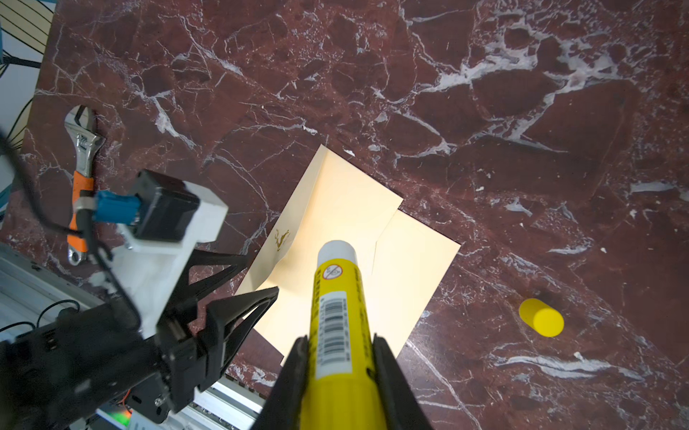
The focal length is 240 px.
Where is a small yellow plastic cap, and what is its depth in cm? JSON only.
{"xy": [541, 317], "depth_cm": 22.4}
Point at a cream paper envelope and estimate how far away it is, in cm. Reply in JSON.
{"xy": [335, 209], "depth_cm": 27.9}
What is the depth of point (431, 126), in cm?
25.9
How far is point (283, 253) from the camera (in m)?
0.289
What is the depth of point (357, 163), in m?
0.274
